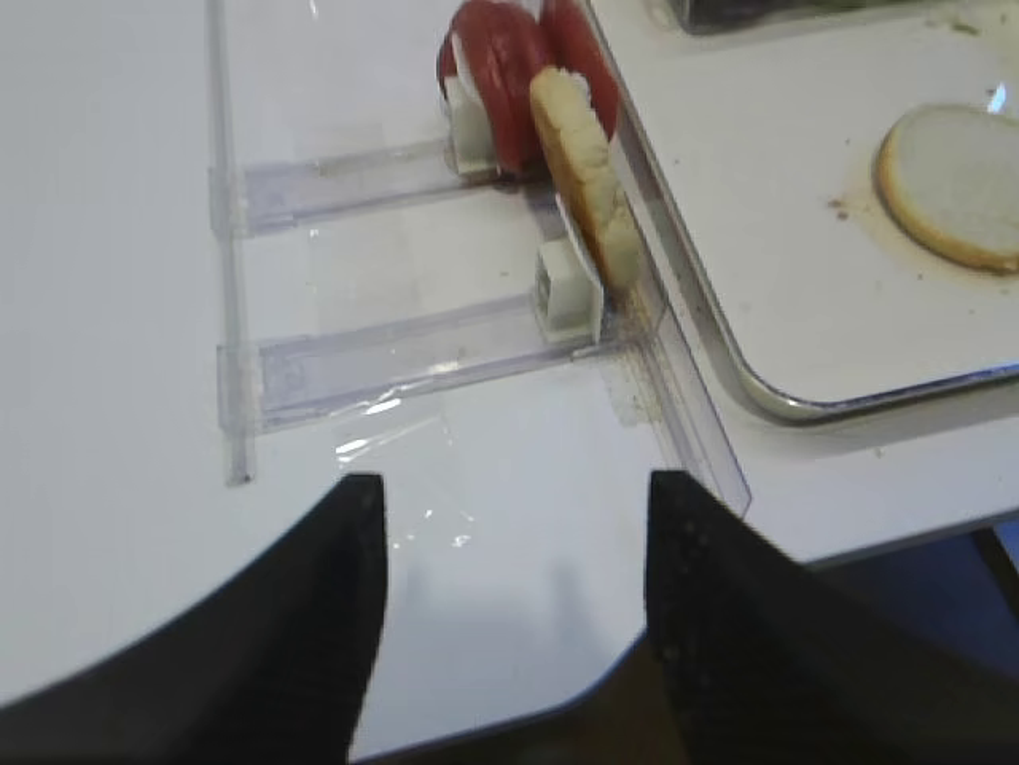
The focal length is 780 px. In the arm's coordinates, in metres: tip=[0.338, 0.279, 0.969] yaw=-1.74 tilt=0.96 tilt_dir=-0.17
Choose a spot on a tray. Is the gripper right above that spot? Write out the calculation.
Tray: pixel (766, 120)
Where the gripper would land: (510, 707)
Offset right in the image ≈ 0.128 m
Offset up in the image ≈ 0.264 m
Image right, in the arm's axes = (cos(yaw), sin(yaw)) = (cos(-1.74), sin(-1.74)) = (-0.168, -0.986)
Image up, in the arm's axes = (-sin(yaw), cos(yaw)) = (0.986, -0.168)
Move = offset right × image right + offset up × image up = 0.128 × (-0.168, -0.986) + 0.264 × (0.986, -0.168) = (0.239, -0.171) m
New position = tip + move = (0.338, 0.279) + (0.239, -0.171) = (0.577, 0.108) m
Distance to move = √(0.239² + (-0.171)²) = 0.294 m
Lined up (within 0.02 m)? 0.294 ≥ 0.02, so no
